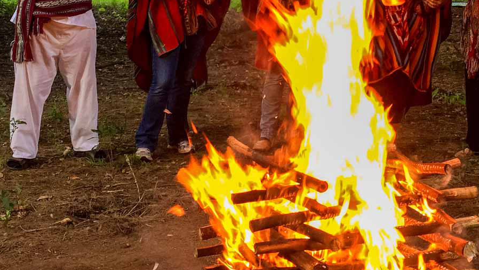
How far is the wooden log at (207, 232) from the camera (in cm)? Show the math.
Opposite edges: (199, 234), (217, 234)
Physical size ~ 9.4 cm
Size in pixels = 217 - 199 = 18 px
Focal length ~ 670 px
Depth = focal length * physical size / size in pixels = 670 * 9.4 / 18 = 349.9 cm
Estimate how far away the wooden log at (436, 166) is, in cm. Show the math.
Opposite edges: (413, 168), (461, 162)
Physical size ~ 27.1 cm
Size in pixels = sqrt((461 - 413)**2 + (168 - 162)**2) = 48 px
Depth = focal length * physical size / size in pixels = 670 * 27.1 / 48 = 378.3 cm
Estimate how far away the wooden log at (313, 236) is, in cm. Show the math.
Opposite edges: (296, 225), (339, 248)
Physical size ~ 22.4 cm
Size in pixels = sqrt((339 - 296)**2 + (248 - 225)**2) = 49 px
Depth = focal length * physical size / size in pixels = 670 * 22.4 / 49 = 306.3 cm
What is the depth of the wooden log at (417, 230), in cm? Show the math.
Opposite edges: (399, 231), (442, 224)
Physical size ~ 21.8 cm
Size in pixels = sqrt((442 - 399)**2 + (231 - 224)**2) = 44 px
Depth = focal length * physical size / size in pixels = 670 * 21.8 / 44 = 332.0 cm
